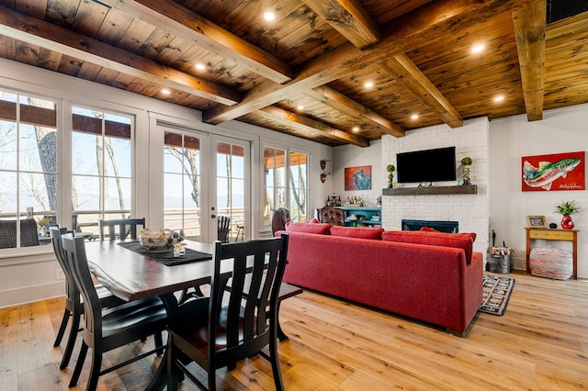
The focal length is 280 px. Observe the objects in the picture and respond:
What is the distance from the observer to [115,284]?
4.58ft

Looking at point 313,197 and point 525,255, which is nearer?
point 525,255

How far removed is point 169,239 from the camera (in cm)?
229

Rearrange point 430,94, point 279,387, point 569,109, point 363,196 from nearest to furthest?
point 279,387 → point 430,94 → point 569,109 → point 363,196

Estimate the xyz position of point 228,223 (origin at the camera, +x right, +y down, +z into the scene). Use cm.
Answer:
(-107, 45, 457)

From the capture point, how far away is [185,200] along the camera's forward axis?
4395mm

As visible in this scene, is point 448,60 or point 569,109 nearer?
point 448,60

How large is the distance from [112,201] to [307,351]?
10.2 ft

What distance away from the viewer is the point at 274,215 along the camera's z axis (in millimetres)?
5129

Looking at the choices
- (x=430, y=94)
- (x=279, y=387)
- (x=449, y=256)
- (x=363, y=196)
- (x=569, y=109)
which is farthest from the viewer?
(x=363, y=196)

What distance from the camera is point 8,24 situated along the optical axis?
7.07ft

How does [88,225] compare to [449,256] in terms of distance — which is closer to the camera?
[449,256]

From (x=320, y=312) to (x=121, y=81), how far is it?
3542 millimetres

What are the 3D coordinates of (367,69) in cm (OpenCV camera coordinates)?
(79, -137, 305)

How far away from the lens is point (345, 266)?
117 inches

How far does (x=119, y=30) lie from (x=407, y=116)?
4.14 m

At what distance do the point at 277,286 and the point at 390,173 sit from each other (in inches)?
188

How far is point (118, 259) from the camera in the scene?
6.38ft

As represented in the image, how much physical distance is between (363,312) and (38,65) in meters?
4.33

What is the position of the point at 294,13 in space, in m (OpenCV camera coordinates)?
(0.00, -1.42, 2.20)

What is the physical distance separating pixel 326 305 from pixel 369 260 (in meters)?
0.70

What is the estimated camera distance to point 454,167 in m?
5.00

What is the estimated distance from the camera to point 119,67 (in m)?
2.74
